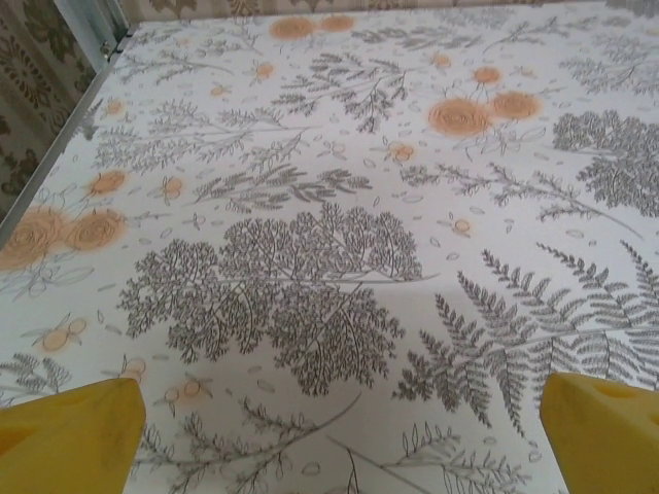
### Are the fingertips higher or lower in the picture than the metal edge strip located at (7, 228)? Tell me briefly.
In the picture, the fingertips appear lower than the metal edge strip located at (7, 228).

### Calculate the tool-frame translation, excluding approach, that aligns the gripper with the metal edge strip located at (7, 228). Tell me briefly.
Move 0.197 meters to the left and 0.022 meters down.

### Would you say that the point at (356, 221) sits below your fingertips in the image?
No.

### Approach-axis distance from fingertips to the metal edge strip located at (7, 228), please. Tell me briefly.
Approx. 0.149 meters.

